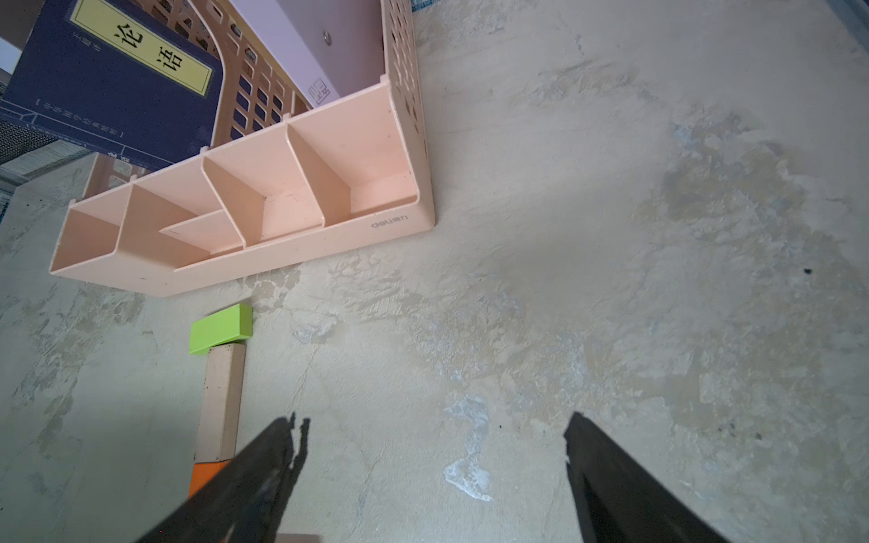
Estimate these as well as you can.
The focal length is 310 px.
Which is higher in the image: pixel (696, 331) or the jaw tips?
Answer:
Pixel (696, 331).
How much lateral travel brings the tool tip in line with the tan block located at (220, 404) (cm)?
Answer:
Left by 18.4 centimetres.
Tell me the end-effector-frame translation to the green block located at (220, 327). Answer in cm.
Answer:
Left by 20.2 centimetres / down by 8.9 centimetres / forward by 17.3 centimetres.
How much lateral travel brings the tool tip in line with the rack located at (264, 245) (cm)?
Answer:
Left by 14.5 centimetres.
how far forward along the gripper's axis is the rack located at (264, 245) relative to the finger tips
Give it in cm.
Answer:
18.0 centimetres.
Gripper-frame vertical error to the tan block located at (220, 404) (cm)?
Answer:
Down by 12.9 centimetres.
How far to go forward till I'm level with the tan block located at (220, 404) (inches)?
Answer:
4.9 inches.
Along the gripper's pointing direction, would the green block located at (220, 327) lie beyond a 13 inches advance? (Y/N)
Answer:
N.
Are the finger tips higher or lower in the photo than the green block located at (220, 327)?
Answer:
Lower.
